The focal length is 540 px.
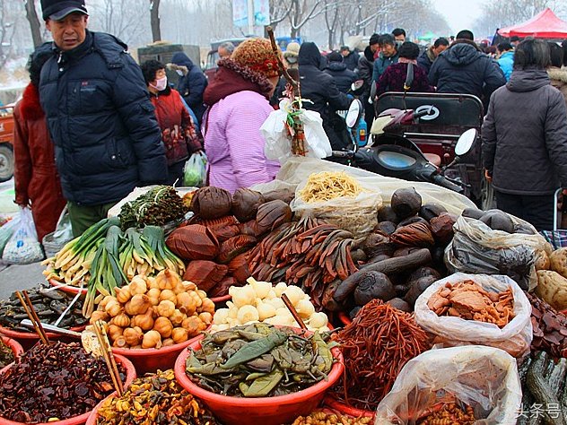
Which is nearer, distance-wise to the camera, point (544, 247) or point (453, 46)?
point (544, 247)

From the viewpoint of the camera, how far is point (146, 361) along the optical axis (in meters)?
2.37

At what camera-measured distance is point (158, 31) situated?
1965 centimetres

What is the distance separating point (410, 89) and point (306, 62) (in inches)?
66.3

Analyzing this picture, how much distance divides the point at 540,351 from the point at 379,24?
7063cm

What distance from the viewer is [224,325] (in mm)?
2463

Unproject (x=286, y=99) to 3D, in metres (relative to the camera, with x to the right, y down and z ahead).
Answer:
(0.03, -0.89, 4.25)

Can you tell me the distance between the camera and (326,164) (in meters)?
3.87

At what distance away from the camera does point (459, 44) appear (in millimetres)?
7794

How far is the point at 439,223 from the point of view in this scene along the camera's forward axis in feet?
9.42

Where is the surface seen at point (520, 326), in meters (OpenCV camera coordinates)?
(0.91, 0.44, 2.06)

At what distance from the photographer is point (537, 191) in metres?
4.76

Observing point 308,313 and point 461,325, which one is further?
point 308,313

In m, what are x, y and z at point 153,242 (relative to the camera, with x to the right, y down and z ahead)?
(-0.72, 0.17, 3.04)

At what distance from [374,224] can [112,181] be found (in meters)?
2.19

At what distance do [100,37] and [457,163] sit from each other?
147 inches

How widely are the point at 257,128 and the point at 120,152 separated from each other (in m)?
1.09

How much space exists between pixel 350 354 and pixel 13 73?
3114 cm

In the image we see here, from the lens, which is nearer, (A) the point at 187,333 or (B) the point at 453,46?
(A) the point at 187,333

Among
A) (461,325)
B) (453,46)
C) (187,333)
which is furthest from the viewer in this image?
(453,46)

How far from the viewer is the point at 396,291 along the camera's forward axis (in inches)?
106

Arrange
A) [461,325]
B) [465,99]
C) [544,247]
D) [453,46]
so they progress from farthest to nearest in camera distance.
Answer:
[453,46]
[465,99]
[544,247]
[461,325]

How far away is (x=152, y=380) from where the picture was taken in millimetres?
2040
